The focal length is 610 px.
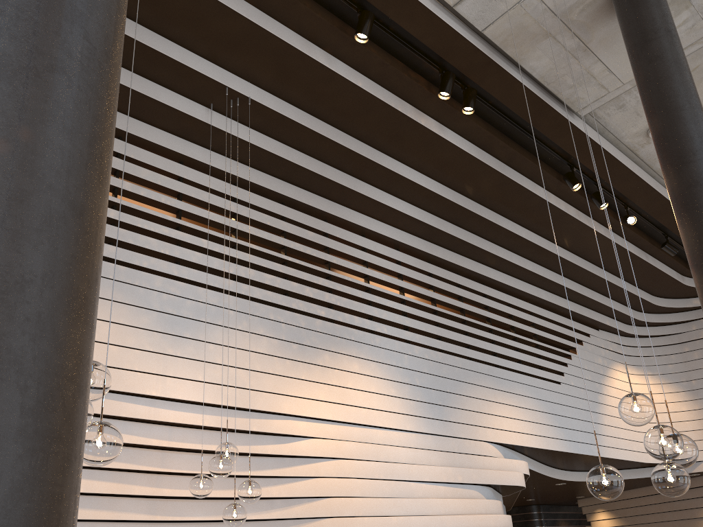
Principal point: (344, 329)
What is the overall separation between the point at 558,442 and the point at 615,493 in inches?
241

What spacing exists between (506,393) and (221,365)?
438 centimetres

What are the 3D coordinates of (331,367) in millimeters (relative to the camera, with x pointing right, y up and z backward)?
(-126, -389, -6107)

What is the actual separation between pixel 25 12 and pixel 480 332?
7621 millimetres

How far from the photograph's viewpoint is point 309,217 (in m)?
6.69

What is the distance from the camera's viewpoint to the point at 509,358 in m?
8.60

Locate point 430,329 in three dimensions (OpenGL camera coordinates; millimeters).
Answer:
(1060, -1, -7433)

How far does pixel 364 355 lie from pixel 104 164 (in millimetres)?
5529

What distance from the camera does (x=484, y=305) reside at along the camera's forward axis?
860 centimetres

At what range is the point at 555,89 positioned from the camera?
6238 millimetres

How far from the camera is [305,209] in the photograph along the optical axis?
666 cm

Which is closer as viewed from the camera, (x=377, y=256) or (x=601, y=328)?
(x=377, y=256)

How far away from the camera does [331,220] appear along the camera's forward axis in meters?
6.91

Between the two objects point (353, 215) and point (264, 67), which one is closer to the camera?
point (264, 67)

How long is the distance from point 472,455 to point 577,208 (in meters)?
3.76

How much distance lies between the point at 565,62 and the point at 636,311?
6579 mm

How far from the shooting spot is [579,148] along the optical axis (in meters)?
7.09

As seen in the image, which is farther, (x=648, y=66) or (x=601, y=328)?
(x=601, y=328)

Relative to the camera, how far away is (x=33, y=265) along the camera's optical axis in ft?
2.68

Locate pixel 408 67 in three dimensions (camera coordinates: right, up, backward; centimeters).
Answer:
(62, 256, -594)

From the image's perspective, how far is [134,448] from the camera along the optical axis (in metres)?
4.71

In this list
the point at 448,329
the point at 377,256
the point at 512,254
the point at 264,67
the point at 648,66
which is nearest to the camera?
the point at 648,66

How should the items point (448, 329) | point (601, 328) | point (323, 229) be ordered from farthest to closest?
point (601, 328) → point (448, 329) → point (323, 229)
